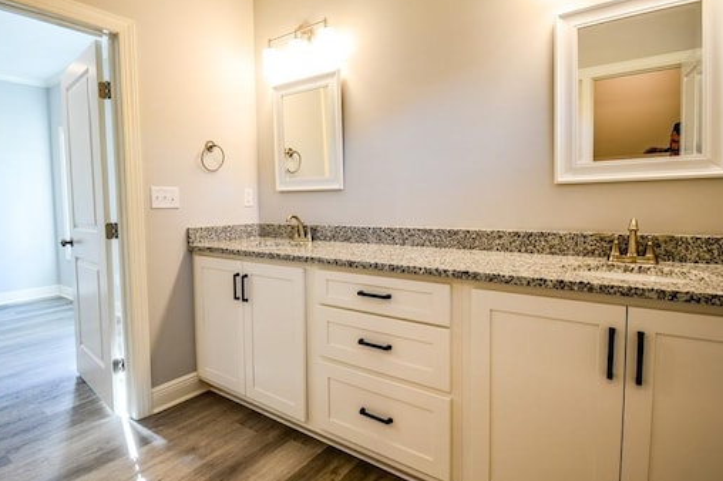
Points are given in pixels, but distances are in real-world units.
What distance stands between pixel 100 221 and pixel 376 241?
151 cm

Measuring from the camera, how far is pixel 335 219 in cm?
223

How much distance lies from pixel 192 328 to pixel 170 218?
673 mm

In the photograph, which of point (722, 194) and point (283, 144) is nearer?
point (722, 194)

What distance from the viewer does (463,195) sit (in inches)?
72.2

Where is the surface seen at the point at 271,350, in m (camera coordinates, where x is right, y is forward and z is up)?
(-0.45, 1.84, -0.54)

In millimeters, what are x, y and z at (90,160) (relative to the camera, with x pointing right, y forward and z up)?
(-1520, 1952, 450)

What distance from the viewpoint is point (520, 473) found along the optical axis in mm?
1297

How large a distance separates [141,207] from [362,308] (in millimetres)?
1267

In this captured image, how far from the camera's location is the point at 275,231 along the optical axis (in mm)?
2478

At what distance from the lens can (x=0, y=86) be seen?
3.84 metres

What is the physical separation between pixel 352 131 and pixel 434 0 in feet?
2.43

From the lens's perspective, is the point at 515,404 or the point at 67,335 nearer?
the point at 515,404

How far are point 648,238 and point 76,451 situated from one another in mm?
2550

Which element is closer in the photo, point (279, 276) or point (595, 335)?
point (595, 335)

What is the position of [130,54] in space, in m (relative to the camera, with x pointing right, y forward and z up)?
(-1.18, 1.77, 0.95)

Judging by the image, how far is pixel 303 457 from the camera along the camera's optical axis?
1.69 meters

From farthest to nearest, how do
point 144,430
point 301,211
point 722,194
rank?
point 301,211
point 144,430
point 722,194

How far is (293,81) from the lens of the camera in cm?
226

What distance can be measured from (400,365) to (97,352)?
180cm

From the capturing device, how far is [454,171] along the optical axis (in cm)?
184

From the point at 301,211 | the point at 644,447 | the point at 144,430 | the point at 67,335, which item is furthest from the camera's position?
the point at 67,335

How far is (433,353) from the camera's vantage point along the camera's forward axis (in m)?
1.40
